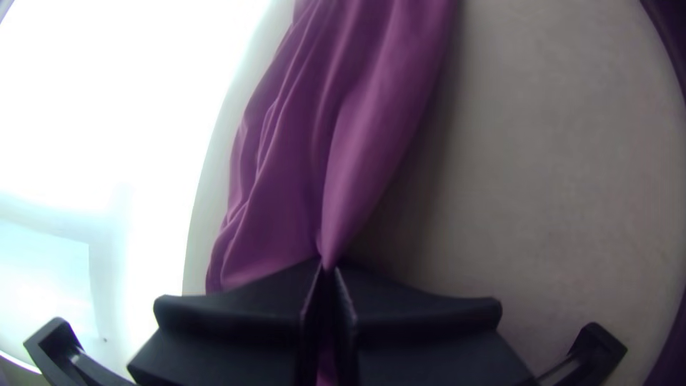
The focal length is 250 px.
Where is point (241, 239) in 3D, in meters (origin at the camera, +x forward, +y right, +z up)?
(0.145, -0.052, -0.026)

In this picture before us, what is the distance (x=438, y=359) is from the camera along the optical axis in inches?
1.32

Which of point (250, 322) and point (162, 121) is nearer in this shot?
point (250, 322)

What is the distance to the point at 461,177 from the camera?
7.6cm

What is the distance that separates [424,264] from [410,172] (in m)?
0.035

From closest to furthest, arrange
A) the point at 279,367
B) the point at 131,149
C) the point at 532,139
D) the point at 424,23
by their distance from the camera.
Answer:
the point at 279,367 → the point at 532,139 → the point at 424,23 → the point at 131,149

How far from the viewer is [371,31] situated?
11.9cm

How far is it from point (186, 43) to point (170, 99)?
5.11 inches

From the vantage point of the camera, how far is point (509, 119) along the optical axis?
6.5cm

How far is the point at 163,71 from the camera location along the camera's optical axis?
380 millimetres

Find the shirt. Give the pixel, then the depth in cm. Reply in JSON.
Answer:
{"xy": [344, 128], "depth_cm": 11.7}

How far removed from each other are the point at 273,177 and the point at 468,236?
0.343 feet

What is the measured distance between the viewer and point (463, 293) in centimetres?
6.8

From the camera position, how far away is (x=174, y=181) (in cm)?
45.1

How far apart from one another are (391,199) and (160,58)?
1.777 feet

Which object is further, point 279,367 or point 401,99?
point 401,99

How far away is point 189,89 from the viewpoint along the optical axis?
425mm

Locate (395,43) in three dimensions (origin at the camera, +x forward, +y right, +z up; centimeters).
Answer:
(9.7, 3.3, 7.3)
